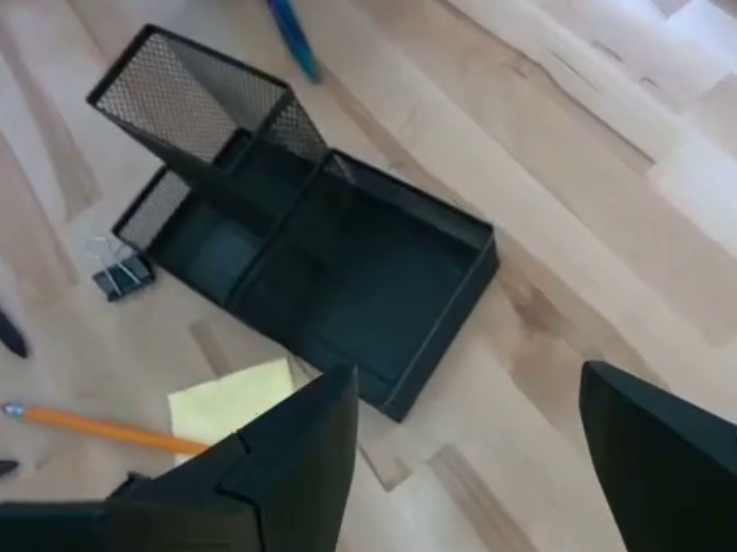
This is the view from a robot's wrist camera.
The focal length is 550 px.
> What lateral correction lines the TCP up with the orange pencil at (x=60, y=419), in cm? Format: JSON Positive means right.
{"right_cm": -23.3}
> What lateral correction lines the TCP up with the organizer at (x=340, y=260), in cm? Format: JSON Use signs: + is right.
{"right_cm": -6.5}
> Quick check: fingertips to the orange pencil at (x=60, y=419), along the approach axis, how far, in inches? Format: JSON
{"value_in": 7.2}
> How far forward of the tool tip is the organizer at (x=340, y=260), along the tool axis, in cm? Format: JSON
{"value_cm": 21.9}
